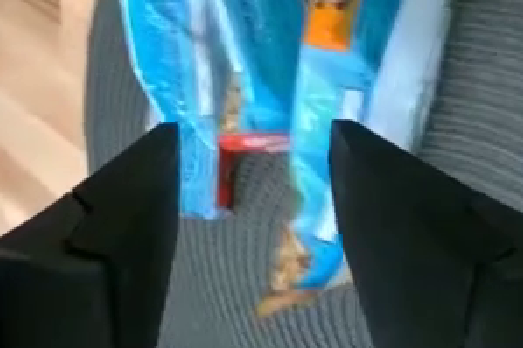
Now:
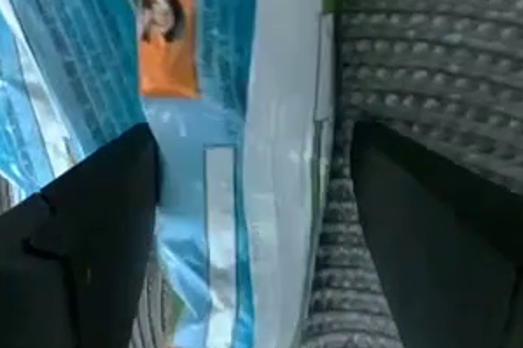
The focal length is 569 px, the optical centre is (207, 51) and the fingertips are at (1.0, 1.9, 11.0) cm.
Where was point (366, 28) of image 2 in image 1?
[473, 21]
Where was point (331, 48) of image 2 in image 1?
[444, 34]
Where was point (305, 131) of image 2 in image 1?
[415, 87]
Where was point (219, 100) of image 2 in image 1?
[361, 56]
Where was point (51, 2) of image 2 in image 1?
out of view
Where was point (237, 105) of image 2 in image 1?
[373, 62]
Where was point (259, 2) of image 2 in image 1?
out of view
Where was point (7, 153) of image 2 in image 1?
[165, 81]
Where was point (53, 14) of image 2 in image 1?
out of view
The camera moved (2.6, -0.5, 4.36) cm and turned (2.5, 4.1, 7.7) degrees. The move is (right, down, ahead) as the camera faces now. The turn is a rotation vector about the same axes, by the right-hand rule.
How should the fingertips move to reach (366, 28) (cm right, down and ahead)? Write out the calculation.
In image 1: (473, 21)
Lens distortion: small
With the camera's turn undone = (473, 21) rotated by (-2.5, -4.1, -7.7) degrees = (420, 15)
Disparity in x = 420 - 366 = 54 px
Pixels from centre = 420 - 207 = 213 px
Depth = (focal length * move right - pixels from centre * move ahead) / disparity = (569 * 2.6 - 213 * 4.36) / 54 = (1479.4 - 928.68) / 54 = 550.72 / 54 = 10.2 cm
Right of the camera = (x - centre x) * depth / focal length = (366 - 207) * 10.2 / 569 = 2.9 cm
Down from the camera = (y - centre y) * depth / focal length = (28 - 51) * 10.2 / 569 = -0.4 cm
From the fingertips = (right, down, depth) - fingertips = (2.9, -0.4, 10.2) - (1.0, 1.9, 11.0) = (1.9, -2.3, -0.8) cm
Between the fingers? no
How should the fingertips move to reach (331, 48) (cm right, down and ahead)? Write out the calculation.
In image 1: (444, 34)
Lens distortion: small
With the camera's turn undone = (444, 34) rotated by (-2.5, -4.1, -7.7) degrees = (395, 31)
Disparity in x = 395 - 331 = 64 px
Pixels from centre = 395 - 207 = 188 px
Depth = (focal length * move right - pixels from centre * move ahead) / disparity = (569 * 2.6 - 188 * 4.36) / 64 = (1479.4 - 819.68) / 64 = 659.72 / 64 = 10.3 cm
Right of the camera = (x - centre x) * depth / focal length = (331 - 207) * 10.3 / 569 = 2.2 cm
Down from the camera = (y - centre y) * depth / focal length = (48 - 51) * 10.3 / 569 = -0.1 cm
From the fingertips = (right, down, depth) - fingertips = (2.2, -0.1, 10.3) - (1.0, 1.9, 11.0) = (1.2, -2.0, -0.7) cm
Between the fingers? no
